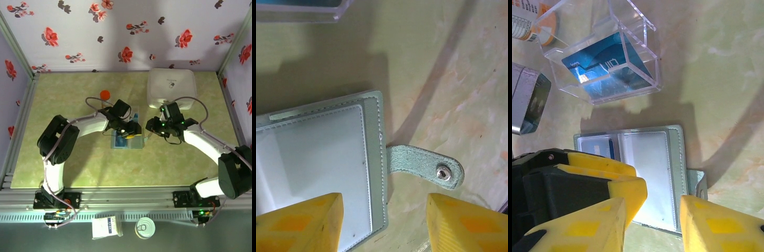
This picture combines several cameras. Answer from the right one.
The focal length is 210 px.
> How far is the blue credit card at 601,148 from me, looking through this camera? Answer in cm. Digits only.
23.8
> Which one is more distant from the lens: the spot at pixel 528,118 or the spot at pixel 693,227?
spot at pixel 528,118
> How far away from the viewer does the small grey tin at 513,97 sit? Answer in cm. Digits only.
13.0
